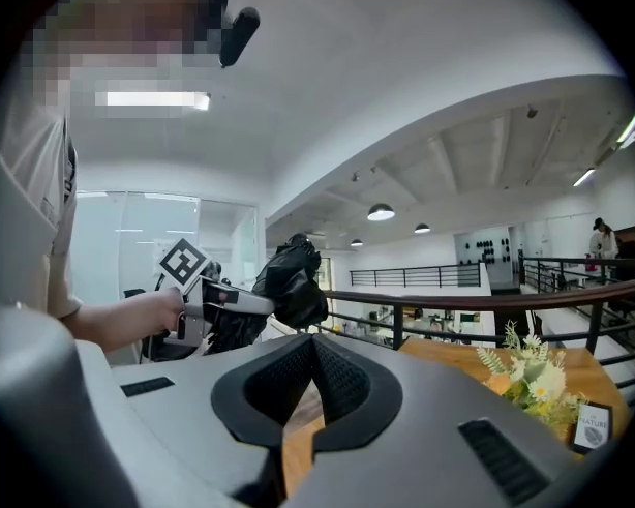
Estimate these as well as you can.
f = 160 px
more distant: pixel (373, 133) or pixel (414, 262)	pixel (414, 262)
pixel (402, 256) depth value	21.4 ft
distance from camera to pixel (374, 274)	24.2 ft
lens-to-pixel (440, 178) distance	12.5 ft
real distance pixel (361, 216) to pixel (414, 262)	10.0 ft
pixel (361, 216) camera depth	20.8 ft
pixel (395, 165) distance from viewpoint	11.4 ft
